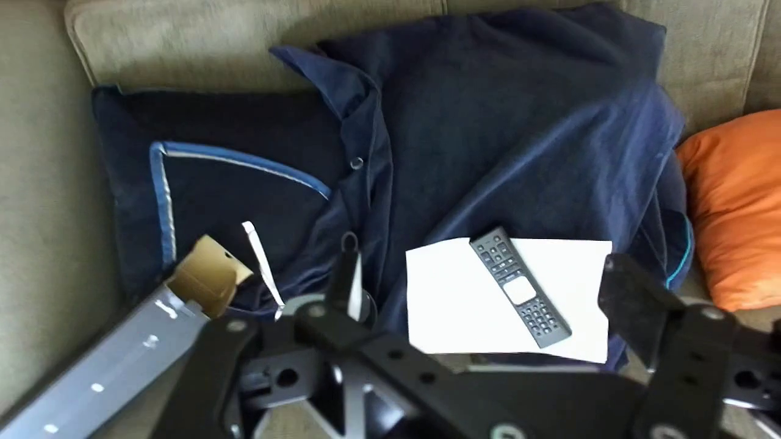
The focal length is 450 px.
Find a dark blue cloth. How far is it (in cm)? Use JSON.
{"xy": [525, 139], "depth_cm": 59.2}
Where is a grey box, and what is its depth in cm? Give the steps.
Position in the image: (116, 366)
Endpoints: (85, 352), (129, 402)
Apparent span = sqrt((129 - 85)^2 + (402 - 352)^2) = 67 px
Real span: about 9.3 cm
Depth = focal length * real span / apparent span = 450 * 9.3 / 67 = 62.5 cm
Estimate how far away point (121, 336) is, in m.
0.571
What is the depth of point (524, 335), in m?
0.636
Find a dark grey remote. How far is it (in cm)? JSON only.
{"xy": [531, 316], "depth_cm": 61.9}
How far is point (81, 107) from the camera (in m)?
0.657
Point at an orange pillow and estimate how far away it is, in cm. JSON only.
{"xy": [737, 207], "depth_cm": 74.5}
